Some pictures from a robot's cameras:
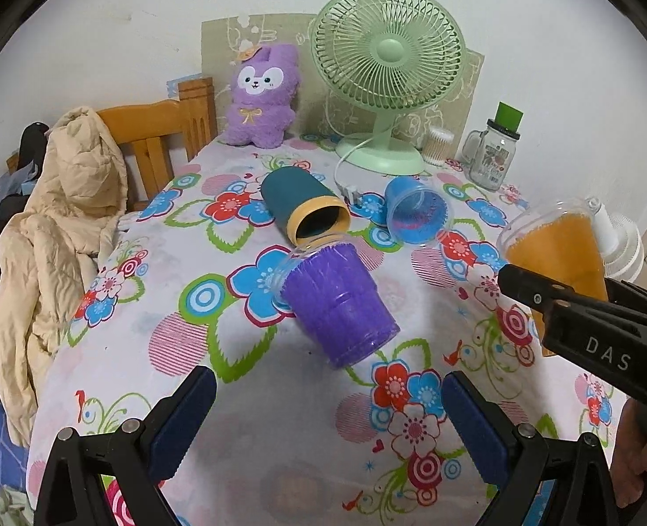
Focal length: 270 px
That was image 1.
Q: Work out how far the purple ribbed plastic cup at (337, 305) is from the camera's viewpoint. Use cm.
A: 17 centimeters
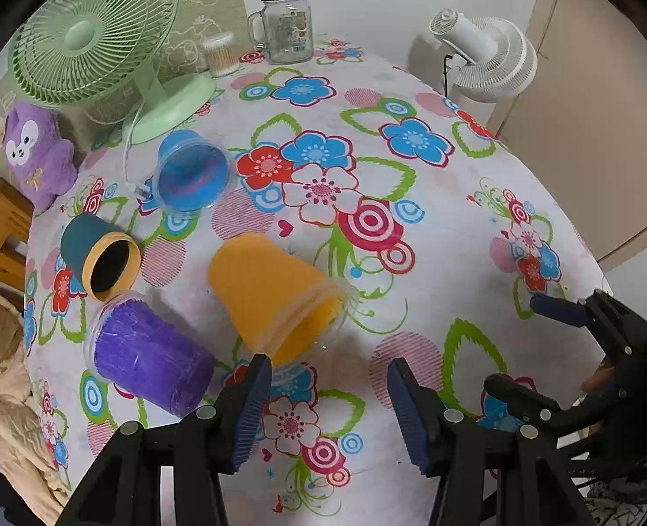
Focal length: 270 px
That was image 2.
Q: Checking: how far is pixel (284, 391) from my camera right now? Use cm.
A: 18 centimeters
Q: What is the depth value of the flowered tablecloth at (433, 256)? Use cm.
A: 21 centimeters
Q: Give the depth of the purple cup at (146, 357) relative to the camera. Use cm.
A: 13 centimeters
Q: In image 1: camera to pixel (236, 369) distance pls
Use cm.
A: 19 centimeters
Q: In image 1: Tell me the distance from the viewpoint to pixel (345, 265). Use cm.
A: 18 centimeters
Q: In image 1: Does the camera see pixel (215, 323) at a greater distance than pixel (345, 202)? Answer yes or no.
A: No
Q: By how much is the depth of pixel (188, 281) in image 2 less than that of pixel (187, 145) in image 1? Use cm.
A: 31 centimeters
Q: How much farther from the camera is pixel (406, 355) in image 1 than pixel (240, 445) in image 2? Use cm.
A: 14 centimeters
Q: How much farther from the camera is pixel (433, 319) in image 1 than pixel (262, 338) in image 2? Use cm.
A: 11 centimeters
